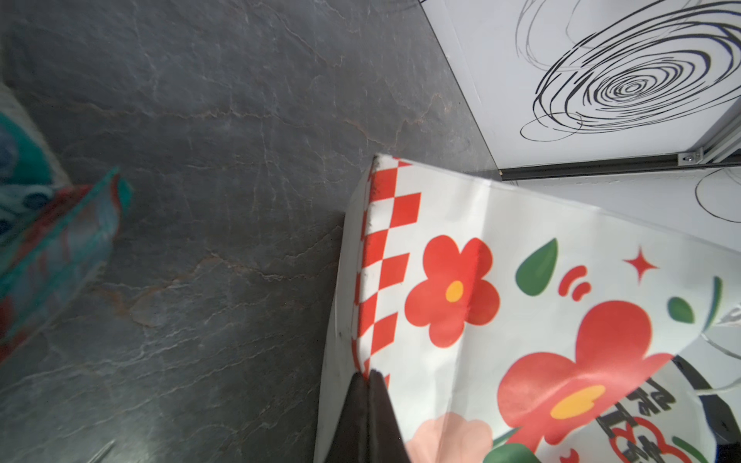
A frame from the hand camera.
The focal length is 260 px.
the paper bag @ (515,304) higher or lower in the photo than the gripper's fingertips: higher
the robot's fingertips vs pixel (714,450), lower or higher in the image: higher
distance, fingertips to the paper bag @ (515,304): 2.6 inches
